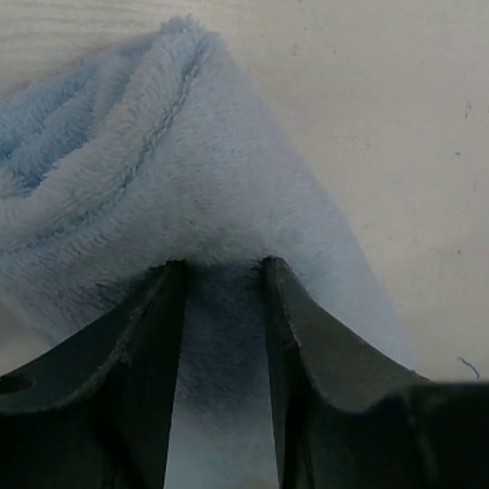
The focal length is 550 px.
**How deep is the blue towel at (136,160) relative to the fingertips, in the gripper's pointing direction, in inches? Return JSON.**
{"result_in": 0.6}

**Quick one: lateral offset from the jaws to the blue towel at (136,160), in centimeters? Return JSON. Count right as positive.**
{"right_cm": -2.1}

